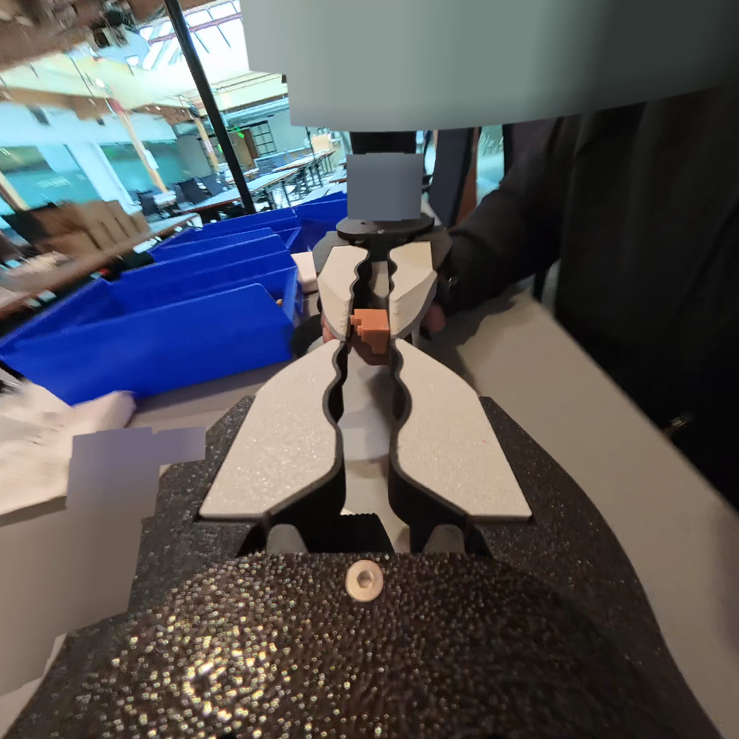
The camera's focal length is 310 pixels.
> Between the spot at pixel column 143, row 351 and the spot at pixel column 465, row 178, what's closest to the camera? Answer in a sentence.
Of the spot at pixel column 143, row 351 and the spot at pixel column 465, row 178, nearest the camera position is the spot at pixel column 143, row 351.
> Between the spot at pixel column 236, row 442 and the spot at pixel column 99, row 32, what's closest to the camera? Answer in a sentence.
Of the spot at pixel column 236, row 442 and the spot at pixel column 99, row 32, nearest the camera position is the spot at pixel column 236, row 442.
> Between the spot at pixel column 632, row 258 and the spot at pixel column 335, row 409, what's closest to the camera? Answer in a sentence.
Of the spot at pixel column 632, row 258 and the spot at pixel column 335, row 409, nearest the camera position is the spot at pixel column 335, row 409.
